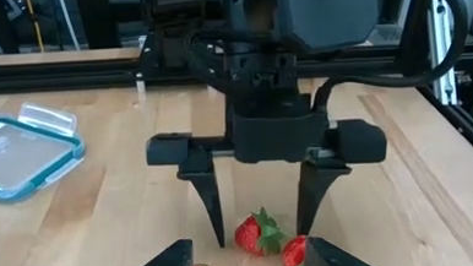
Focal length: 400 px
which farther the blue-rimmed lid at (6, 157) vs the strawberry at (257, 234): the blue-rimmed lid
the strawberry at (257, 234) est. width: 3.4 centimetres
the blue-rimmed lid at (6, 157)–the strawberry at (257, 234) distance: 31.9 centimetres
